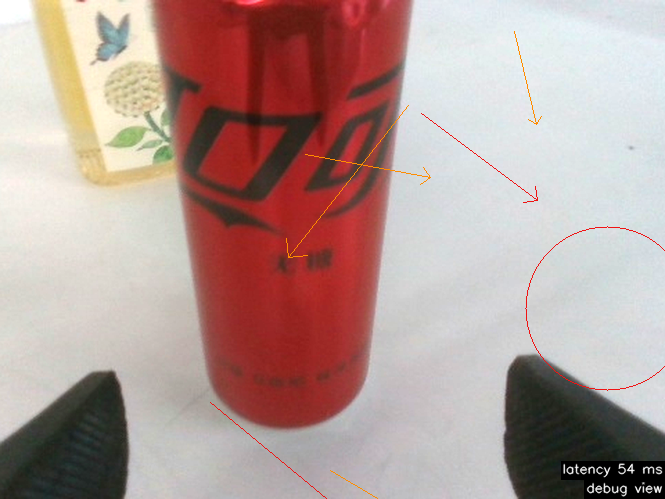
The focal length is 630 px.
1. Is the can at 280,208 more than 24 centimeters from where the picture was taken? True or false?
False
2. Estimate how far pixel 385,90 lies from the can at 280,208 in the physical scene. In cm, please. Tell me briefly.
The segment joining the can at 280,208 and pixel 385,90 has a length of 6.6 centimeters.
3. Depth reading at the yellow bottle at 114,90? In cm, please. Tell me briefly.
Looking through the camera, the yellow bottle at 114,90 is about 27.6 centimeters away.
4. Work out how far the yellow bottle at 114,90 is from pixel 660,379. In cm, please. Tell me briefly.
The straight-line distance between the yellow bottle at 114,90 and pixel 660,379 is 24.5 centimeters.
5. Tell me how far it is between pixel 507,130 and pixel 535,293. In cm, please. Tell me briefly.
The actual distance between pixel 507,130 and pixel 535,293 is close to 12.9 centimeters.
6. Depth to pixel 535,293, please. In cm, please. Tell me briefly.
Looking through the camera, pixel 535,293 is about 25.4 centimeters away.
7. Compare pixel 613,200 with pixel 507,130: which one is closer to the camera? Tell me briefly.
Depth-wise, of pixel 613,200 and pixel 507,130, the nearer is pixel 613,200.
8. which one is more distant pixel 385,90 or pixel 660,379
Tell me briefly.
Between pixel 660,379 and pixel 385,90, the one that lies farther from the camera is pixel 660,379.
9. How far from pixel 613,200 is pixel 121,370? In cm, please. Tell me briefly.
Taking depth into account, pixel 121,370 and pixel 613,200 are 23.3 centimeters apart.
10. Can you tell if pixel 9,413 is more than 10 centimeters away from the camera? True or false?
True
